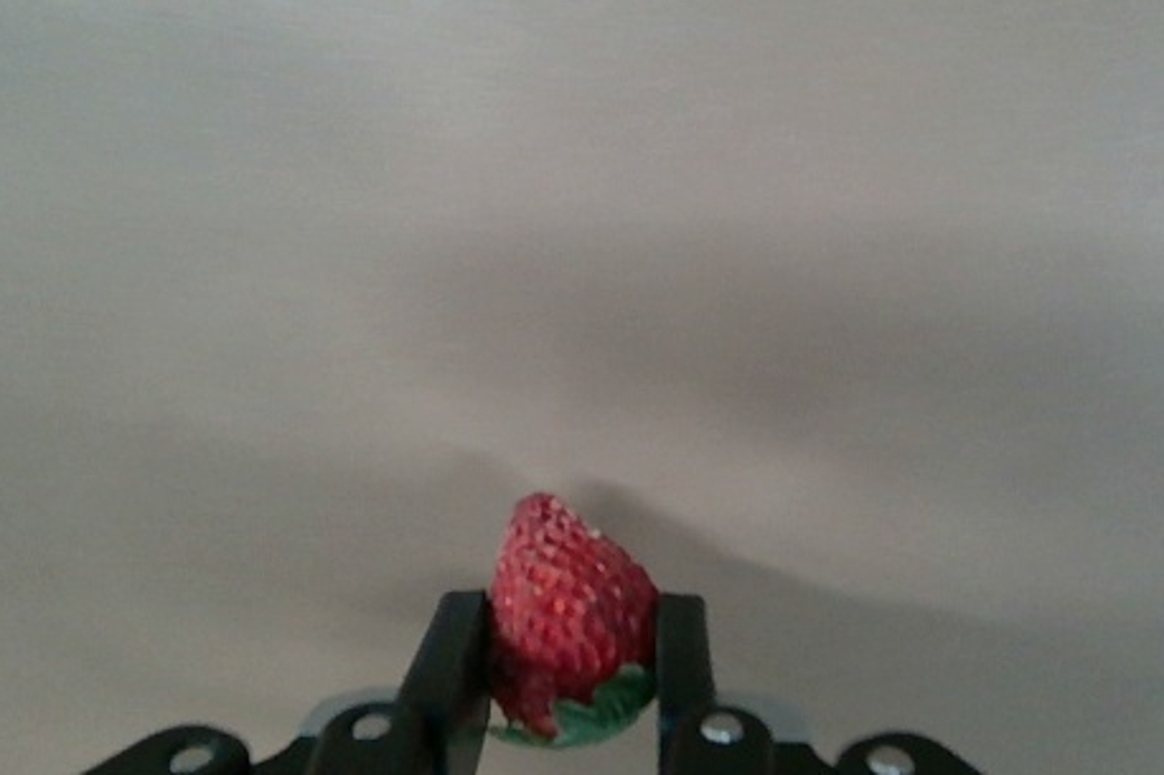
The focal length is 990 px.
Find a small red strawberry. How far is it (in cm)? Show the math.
Pixel: (570, 598)
Opposite edges: (573, 512), (573, 710)
Apparent span = 710 - 512 = 198 px
Real span ≈ 3.2 cm
Depth = focal length * real span / apparent span = 990 * 3.2 / 198 = 16.0 cm
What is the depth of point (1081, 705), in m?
0.183
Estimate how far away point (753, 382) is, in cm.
17.6
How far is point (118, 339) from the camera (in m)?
0.181
